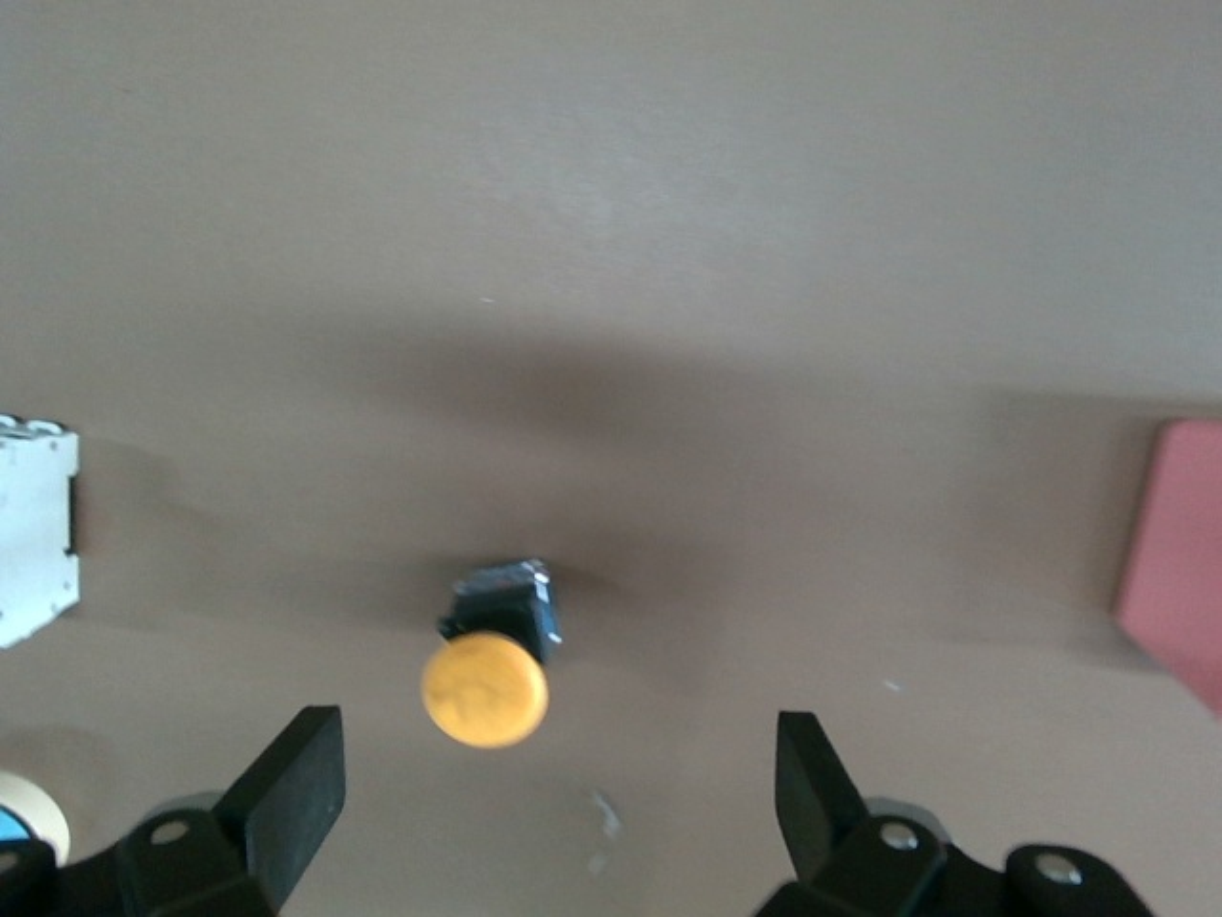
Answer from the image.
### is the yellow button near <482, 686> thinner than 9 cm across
yes

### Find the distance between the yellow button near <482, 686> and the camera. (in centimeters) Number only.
23.3

